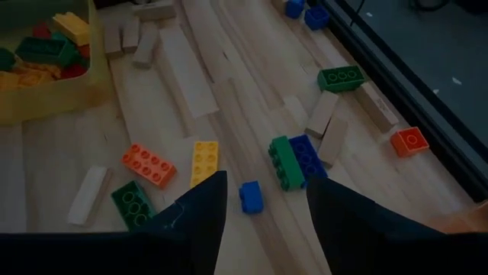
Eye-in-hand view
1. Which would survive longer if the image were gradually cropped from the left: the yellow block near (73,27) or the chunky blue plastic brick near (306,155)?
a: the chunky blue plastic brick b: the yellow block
a: the chunky blue plastic brick
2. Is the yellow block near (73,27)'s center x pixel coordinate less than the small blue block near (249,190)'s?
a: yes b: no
a: yes
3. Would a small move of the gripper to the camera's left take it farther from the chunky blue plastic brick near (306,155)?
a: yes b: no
a: yes
